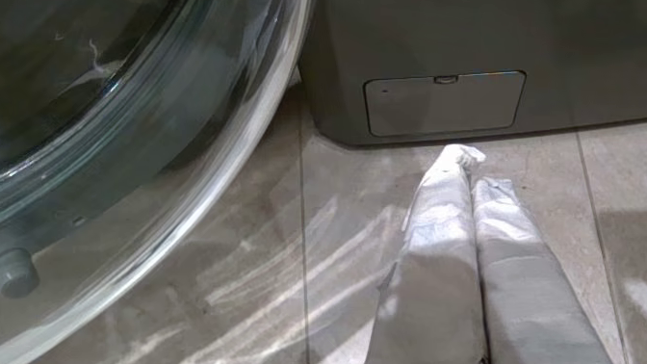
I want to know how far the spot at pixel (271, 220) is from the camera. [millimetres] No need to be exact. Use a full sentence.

Seen from the camera, the spot at pixel (271, 220) lies at a depth of 712 mm.

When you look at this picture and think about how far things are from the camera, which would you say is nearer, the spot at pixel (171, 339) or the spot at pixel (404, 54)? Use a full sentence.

In this photo, of the spot at pixel (171, 339) and the spot at pixel (404, 54), the one closer to the camera is the spot at pixel (404, 54).

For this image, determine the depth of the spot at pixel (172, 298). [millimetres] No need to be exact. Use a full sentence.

The spot at pixel (172, 298) has a depth from the camera of 688 mm.

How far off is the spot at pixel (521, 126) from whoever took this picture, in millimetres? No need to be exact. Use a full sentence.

Along the camera's viewing axis, the spot at pixel (521, 126) is 679 mm out.

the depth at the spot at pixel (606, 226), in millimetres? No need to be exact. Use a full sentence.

From the viewpoint of this photo, the spot at pixel (606, 226) is 652 mm away.

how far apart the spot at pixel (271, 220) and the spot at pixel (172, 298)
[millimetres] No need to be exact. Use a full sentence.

The spot at pixel (271, 220) and the spot at pixel (172, 298) sit about 134 mm from each other.

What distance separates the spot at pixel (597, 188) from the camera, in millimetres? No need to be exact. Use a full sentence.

The camera sees the spot at pixel (597, 188) at a depth of 674 mm.

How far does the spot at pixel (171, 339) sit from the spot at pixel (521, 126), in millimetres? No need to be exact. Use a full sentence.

The 3D distance between the spot at pixel (521, 126) and the spot at pixel (171, 339) comes to 439 mm.

